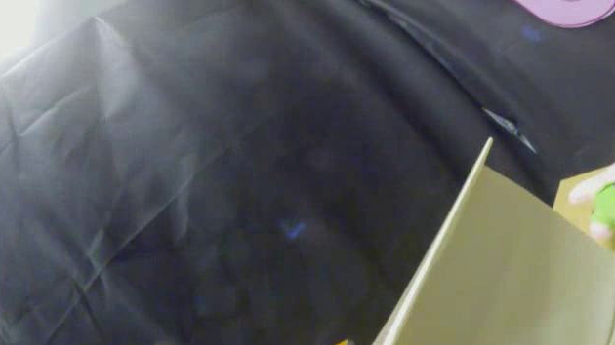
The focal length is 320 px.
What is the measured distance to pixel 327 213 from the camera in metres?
0.633

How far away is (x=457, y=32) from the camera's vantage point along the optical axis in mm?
808

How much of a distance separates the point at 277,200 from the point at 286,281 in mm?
178

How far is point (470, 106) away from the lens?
845 mm

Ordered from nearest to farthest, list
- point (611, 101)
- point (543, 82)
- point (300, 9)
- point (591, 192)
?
point (591, 192), point (611, 101), point (543, 82), point (300, 9)

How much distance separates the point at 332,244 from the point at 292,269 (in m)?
0.099

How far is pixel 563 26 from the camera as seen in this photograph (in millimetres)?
537

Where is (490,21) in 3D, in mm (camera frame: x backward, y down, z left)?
(-702, -518, -469)

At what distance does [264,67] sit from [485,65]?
62.8 centimetres

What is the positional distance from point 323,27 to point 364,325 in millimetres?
903

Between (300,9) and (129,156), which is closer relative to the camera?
(129,156)

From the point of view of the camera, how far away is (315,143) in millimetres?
700

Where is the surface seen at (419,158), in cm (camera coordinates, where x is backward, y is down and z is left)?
(-75.3, -4.5, -27.1)

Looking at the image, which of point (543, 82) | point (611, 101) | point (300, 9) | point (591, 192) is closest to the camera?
point (591, 192)

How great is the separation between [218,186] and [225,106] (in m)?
0.213

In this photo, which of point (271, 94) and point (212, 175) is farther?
point (271, 94)

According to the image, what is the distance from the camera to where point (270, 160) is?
65.7 cm

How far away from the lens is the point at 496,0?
0.640 m

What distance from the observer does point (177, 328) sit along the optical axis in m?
0.463

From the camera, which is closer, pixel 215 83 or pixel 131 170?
pixel 131 170

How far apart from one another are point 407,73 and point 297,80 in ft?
1.065

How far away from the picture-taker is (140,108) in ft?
2.082

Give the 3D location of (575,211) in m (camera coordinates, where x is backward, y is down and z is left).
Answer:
(-0.540, 0.078, -0.604)
